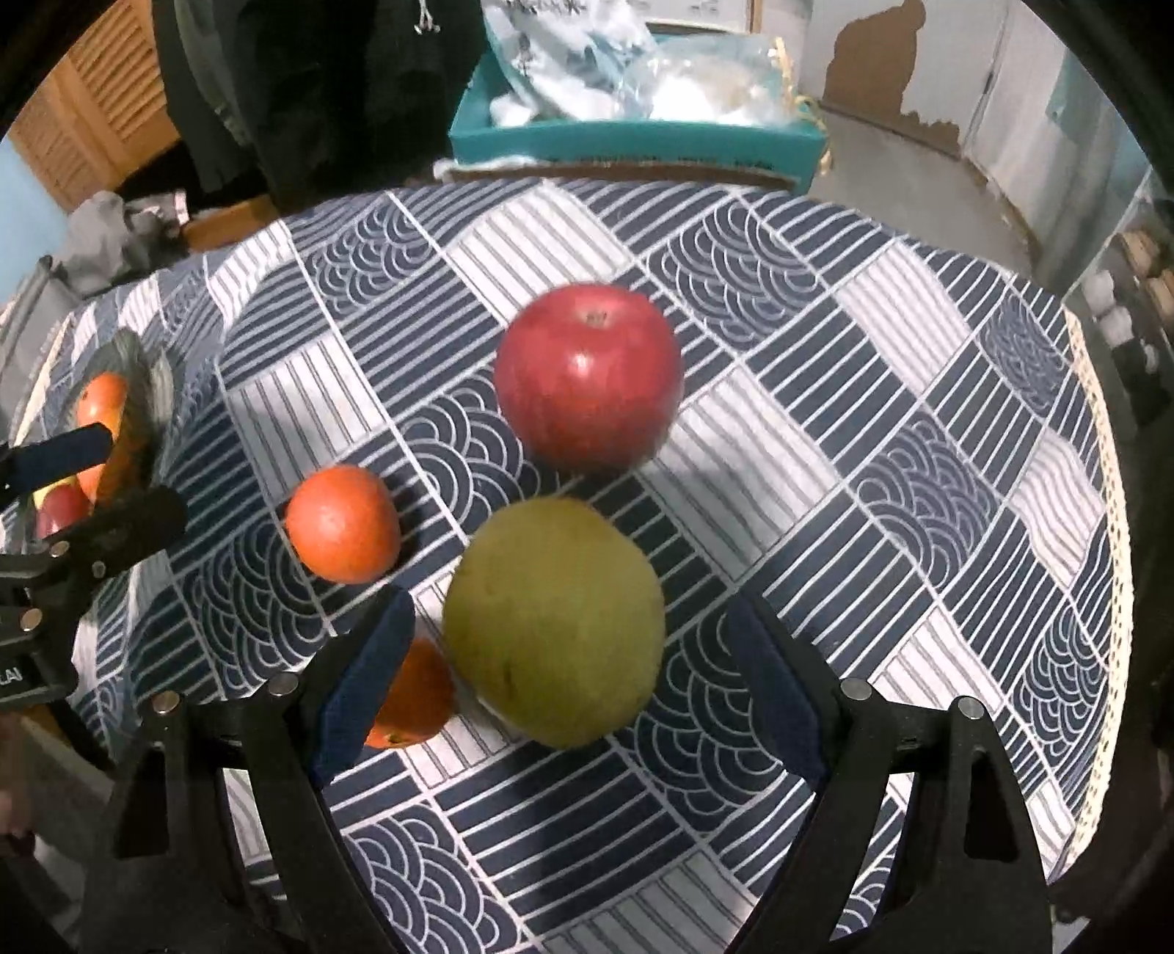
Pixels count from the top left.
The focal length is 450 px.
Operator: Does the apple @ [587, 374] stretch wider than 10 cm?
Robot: No.
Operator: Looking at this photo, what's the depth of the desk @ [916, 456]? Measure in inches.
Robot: 6.7 in.
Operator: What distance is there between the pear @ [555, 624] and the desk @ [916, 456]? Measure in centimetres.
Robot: 18.8 cm.
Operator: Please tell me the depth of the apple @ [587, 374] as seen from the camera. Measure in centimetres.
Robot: 13.7 cm.
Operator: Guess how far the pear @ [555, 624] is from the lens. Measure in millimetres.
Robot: 110 mm.
